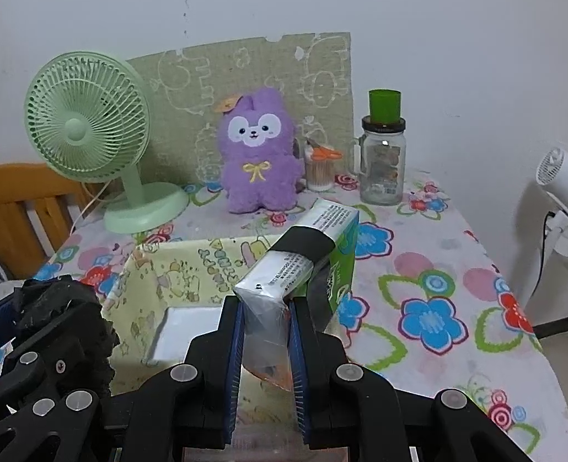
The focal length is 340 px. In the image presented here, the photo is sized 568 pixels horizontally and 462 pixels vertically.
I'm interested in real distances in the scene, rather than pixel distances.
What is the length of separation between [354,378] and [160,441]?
46 millimetres

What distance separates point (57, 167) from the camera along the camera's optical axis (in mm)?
457

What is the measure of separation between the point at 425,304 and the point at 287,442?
21.7 centimetres

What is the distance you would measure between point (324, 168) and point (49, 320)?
1.741ft

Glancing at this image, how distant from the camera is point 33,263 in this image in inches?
32.08

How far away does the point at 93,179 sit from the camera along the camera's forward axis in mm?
485

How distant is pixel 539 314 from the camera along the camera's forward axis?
94.7 cm

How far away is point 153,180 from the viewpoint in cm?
70.5

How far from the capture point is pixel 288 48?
555 mm

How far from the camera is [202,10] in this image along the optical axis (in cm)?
51.2

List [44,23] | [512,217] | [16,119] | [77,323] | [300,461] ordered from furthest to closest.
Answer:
[512,217] > [16,119] > [44,23] > [300,461] > [77,323]

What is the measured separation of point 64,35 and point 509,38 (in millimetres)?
927

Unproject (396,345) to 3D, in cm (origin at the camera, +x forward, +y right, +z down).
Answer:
(32.0, 11.5, 11.7)

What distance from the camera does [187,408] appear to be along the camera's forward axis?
0.069 m

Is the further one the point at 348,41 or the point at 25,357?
the point at 348,41

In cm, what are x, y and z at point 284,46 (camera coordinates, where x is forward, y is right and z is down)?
(55.3, 0.4, -33.5)

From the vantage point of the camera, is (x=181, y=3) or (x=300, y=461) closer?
(x=300, y=461)

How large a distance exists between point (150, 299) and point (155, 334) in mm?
39

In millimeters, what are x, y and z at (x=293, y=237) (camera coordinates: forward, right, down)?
(132, 4, 2)

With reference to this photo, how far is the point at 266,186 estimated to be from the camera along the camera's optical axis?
0.549 meters

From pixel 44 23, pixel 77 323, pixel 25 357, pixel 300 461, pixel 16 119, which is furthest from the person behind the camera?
pixel 16 119

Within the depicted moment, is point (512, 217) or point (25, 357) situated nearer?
point (25, 357)

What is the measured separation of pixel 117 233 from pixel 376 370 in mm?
478
